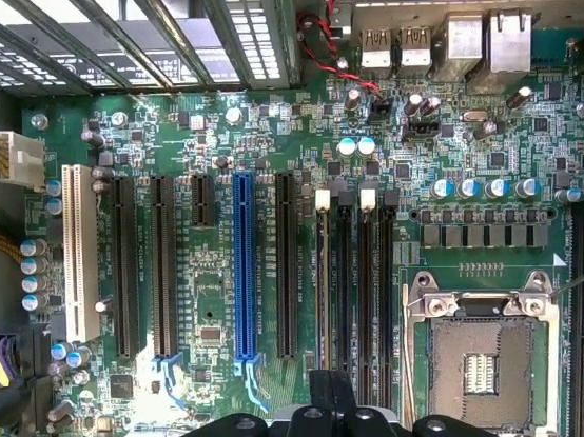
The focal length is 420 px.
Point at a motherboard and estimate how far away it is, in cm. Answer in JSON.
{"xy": [246, 241], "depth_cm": 20.1}
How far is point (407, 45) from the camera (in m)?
0.185
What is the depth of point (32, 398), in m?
0.199
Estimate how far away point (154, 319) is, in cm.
20.8
